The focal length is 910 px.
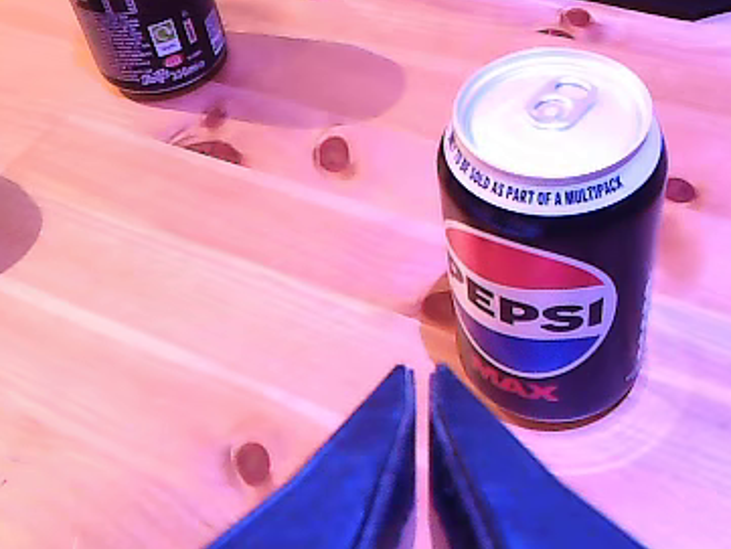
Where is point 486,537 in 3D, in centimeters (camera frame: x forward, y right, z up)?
(8.7, 1.1, -2.4)

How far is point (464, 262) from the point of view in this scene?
0.867 ft

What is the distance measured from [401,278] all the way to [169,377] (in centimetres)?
9.6

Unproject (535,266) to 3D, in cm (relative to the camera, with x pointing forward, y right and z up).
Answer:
(24.7, 4.6, 0.2)

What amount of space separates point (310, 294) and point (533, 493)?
0.274 meters

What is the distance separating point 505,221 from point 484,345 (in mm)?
60

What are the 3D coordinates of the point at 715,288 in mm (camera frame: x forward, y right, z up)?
(340, 131, -5)

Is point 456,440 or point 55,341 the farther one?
point 55,341

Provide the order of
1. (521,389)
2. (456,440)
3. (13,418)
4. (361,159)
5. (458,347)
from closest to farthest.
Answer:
1. (456,440)
2. (521,389)
3. (458,347)
4. (13,418)
5. (361,159)

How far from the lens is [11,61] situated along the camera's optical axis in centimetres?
49.9

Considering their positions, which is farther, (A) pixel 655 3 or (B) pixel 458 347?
(A) pixel 655 3

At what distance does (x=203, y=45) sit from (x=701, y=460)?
29.4cm

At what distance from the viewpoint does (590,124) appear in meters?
0.240

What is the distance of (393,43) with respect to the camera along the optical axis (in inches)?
18.30

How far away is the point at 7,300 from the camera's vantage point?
38.6 centimetres

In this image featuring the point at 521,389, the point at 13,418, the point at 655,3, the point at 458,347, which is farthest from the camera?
the point at 655,3

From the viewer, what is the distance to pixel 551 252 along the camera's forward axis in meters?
0.242

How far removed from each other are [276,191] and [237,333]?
3.02 inches

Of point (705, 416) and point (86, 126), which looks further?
point (86, 126)

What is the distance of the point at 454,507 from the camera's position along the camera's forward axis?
0.102m

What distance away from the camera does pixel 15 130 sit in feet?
1.505

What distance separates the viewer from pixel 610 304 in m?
0.261

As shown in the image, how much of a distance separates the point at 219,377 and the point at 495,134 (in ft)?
0.508
